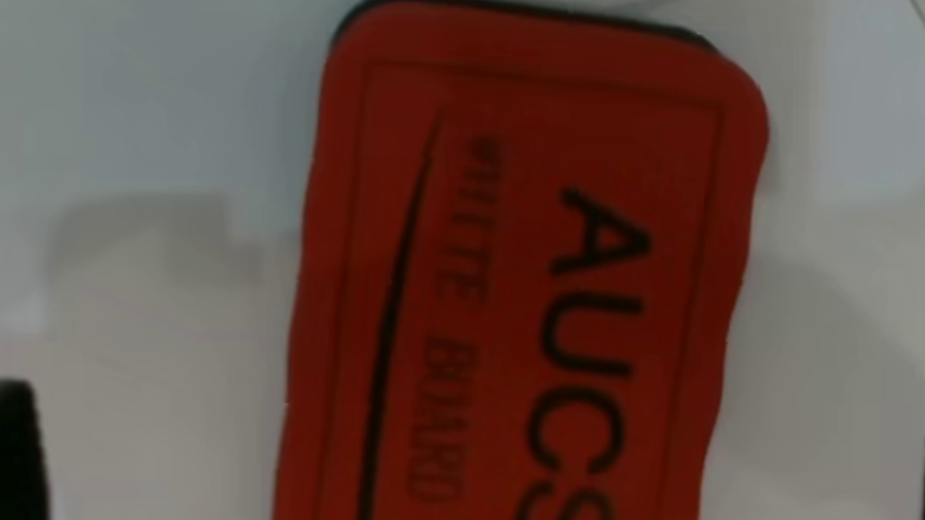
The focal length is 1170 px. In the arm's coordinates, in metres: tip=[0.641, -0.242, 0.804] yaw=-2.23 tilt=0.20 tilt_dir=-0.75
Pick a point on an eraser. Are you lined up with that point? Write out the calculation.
Eraser: pixel (509, 319)
Going straight down, the gripper lands at: (459, 295)
Error right in the image ≈ 0.007 m
Error up in the image ≈ -0.003 m
Image right, in the arm's axes = (cos(yaw), sin(yaw)) = (cos(-2.23), sin(-2.23)) = (-0.612, -0.790)
Image up, in the arm's axes = (-sin(yaw), cos(yaw)) = (0.790, -0.612)
Move = error right × image right + error up × image up = 0.007 × (-0.612, -0.790) + (-0.003) × (0.790, -0.612) = (-0.007, -0.004) m
Target = tip + move = (0.641, -0.242) + (-0.007, -0.004) = (0.634, -0.246) m
Length of the move = √((-0.007)² + (-0.004)²) = 0.008 m
Lined up (within 0.02 m)? 0.008 < 0.02, so yes
